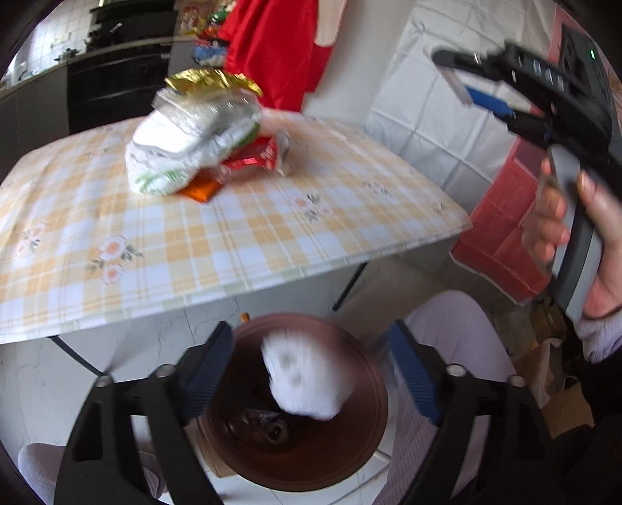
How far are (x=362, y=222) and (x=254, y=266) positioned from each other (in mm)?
193

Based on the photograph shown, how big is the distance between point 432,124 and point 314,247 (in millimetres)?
803

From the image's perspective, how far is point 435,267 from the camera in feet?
3.499

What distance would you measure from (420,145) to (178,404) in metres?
1.009

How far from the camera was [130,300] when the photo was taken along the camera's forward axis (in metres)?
0.178

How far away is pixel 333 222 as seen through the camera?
13.53 inches

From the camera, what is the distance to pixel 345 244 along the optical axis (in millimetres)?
318

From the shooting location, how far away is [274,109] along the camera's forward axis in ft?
2.156

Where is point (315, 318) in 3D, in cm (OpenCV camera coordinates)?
(1.0, 9.1, 35.4)

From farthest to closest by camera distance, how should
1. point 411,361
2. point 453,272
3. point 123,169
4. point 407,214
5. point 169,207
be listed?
point 453,272
point 407,214
point 123,169
point 169,207
point 411,361

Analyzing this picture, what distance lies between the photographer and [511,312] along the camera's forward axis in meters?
0.978

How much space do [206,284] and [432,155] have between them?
0.924 meters

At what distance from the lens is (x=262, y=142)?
29.7cm

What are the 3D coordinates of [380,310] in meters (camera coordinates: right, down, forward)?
(0.279, 0.206, 0.899)

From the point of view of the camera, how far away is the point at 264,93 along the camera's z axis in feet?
1.957

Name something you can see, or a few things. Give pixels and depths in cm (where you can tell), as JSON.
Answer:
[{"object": "brown bin", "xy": [311, 447], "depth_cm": 34.5}, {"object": "white-and-green wrapper", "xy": [183, 152], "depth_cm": 23.4}, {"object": "red wrapper", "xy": [257, 155], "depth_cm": 29.2}, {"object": "blurred white wad", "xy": [307, 381]}]

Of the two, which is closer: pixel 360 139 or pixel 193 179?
pixel 193 179
